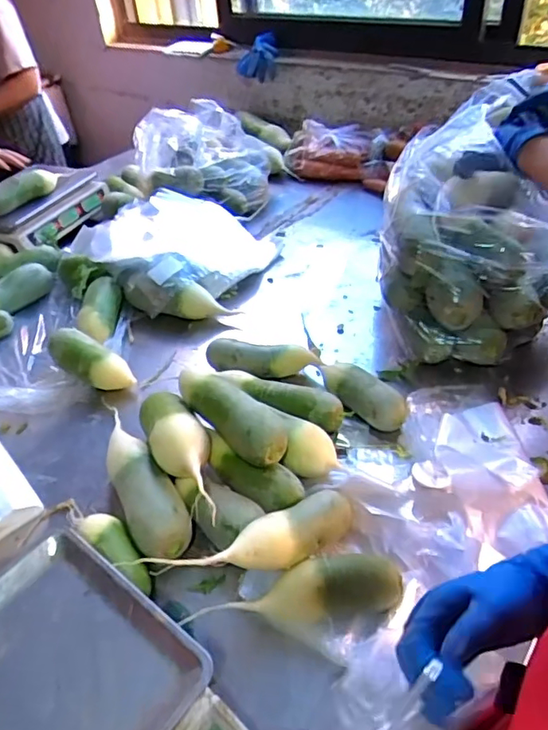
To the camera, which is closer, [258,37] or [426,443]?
[426,443]

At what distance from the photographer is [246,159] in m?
1.42

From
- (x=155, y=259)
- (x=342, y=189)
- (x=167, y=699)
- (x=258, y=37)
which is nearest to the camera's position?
(x=167, y=699)

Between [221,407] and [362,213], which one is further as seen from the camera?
[362,213]

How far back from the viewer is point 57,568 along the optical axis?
55.9 cm

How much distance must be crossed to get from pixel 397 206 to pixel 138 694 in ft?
2.42

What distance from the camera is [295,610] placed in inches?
22.23

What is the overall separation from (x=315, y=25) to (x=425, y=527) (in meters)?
1.54

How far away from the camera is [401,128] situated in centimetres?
146.8

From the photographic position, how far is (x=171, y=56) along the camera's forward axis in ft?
6.44

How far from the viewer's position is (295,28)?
1.65 meters

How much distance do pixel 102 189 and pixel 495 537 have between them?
51.41 inches

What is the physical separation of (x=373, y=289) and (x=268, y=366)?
0.33 meters

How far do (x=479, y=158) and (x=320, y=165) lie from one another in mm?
821

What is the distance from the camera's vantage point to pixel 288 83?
1.70 meters

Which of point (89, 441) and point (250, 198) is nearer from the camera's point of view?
point (89, 441)

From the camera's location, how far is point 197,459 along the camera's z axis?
2.115 ft

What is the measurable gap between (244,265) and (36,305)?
0.46 metres

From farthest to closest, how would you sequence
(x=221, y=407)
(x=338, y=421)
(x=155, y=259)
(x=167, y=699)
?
(x=155, y=259) > (x=338, y=421) > (x=221, y=407) > (x=167, y=699)

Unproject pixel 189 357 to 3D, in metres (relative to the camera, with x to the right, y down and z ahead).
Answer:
(-0.155, -0.014, 0.980)

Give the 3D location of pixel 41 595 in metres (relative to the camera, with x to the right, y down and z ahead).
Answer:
(-0.235, 0.233, 0.539)

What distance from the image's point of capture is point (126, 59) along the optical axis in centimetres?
224.7

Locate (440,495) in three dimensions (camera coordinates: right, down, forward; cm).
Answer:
(20.0, 15.6, 64.9)
